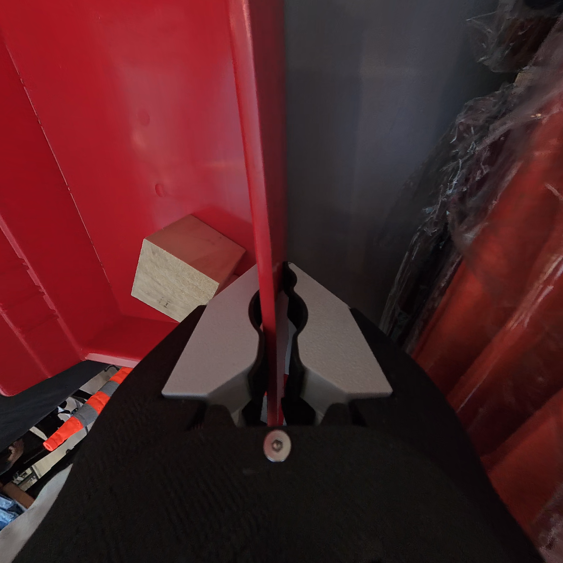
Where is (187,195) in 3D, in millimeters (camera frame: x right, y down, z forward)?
(-71, -65, 178)

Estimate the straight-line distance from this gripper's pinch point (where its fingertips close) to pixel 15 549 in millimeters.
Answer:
317

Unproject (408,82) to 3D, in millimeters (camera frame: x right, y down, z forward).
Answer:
(80, -125, 149)

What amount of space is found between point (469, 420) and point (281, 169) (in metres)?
0.128

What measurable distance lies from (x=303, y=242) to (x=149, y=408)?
17.5 centimetres

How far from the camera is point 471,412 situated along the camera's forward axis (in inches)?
2.98

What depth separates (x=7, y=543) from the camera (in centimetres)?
19.8

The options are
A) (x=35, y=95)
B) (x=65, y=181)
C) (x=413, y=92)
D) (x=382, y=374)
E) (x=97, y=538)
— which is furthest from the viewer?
(x=65, y=181)

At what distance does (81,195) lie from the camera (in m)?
0.202

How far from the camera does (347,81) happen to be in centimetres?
16.0

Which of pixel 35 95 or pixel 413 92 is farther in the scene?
pixel 35 95

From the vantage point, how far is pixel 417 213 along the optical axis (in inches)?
6.78

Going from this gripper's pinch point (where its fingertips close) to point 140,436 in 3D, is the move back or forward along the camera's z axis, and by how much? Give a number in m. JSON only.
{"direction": "back", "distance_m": 0.098}

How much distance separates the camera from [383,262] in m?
0.194

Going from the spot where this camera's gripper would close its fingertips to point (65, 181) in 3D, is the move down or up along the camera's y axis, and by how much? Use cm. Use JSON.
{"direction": "up", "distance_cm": 7.1}

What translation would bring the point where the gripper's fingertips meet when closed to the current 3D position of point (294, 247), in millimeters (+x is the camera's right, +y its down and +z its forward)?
(14, -19, 65)

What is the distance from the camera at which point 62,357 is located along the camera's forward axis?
0.210m

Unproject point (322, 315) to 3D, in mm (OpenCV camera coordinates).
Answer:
(16, 13, 91)

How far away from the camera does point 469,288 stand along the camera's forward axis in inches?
3.43

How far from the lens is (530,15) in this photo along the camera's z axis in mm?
71

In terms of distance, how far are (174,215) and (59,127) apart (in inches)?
4.18

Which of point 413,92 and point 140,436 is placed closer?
point 140,436

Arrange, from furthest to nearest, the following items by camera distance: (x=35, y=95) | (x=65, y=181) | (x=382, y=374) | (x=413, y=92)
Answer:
(x=65, y=181)
(x=35, y=95)
(x=413, y=92)
(x=382, y=374)

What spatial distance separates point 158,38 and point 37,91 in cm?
10.9

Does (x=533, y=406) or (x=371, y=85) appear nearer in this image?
(x=533, y=406)

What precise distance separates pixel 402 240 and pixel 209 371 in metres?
0.171

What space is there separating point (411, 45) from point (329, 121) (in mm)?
58
